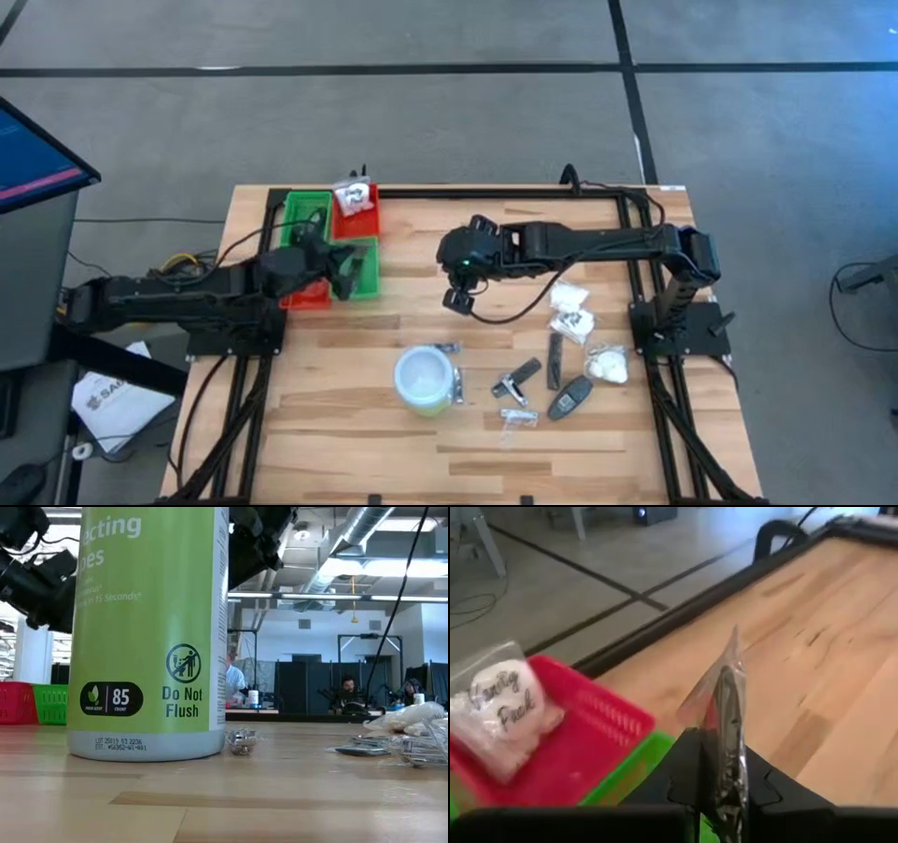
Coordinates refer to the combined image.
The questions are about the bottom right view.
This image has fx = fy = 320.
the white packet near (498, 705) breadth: 4 in
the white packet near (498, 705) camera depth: 10 in
